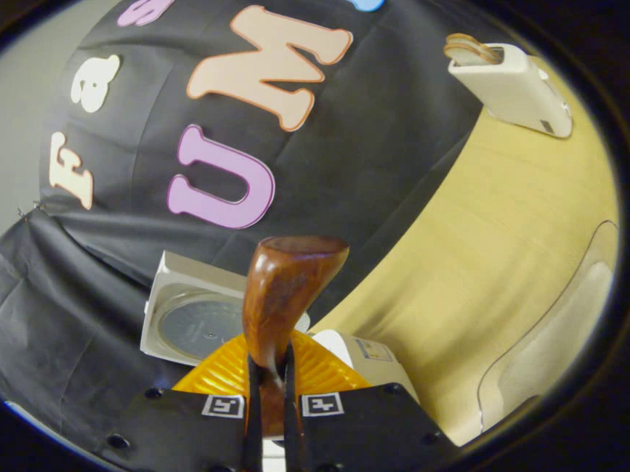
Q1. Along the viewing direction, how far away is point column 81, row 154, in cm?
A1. 41 centimetres or so.

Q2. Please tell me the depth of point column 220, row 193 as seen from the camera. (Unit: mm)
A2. Maybe 562 millimetres.

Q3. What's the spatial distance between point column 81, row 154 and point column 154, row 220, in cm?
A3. That's roughly 39 centimetres.

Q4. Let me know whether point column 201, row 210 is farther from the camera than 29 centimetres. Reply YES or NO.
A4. YES.

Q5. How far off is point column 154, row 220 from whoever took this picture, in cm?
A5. It's 56 centimetres away.

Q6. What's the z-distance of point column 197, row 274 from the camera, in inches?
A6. 9 inches from the camera.

